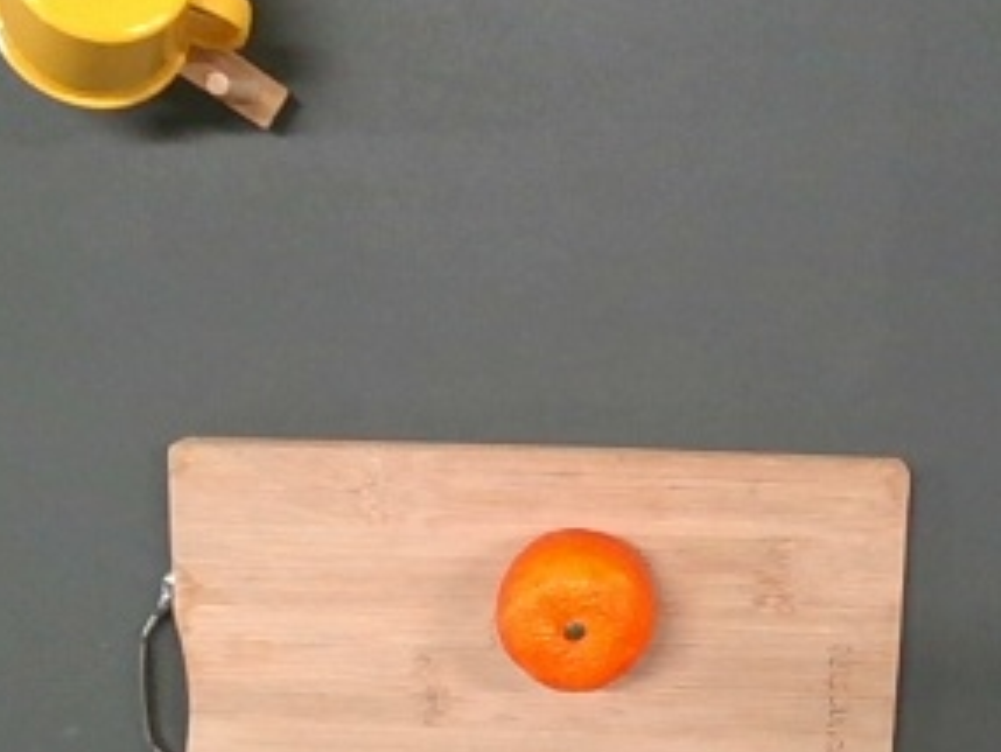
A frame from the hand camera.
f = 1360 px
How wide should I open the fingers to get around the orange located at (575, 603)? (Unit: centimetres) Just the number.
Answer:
6.5
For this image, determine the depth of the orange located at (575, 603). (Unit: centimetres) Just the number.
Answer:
55.7
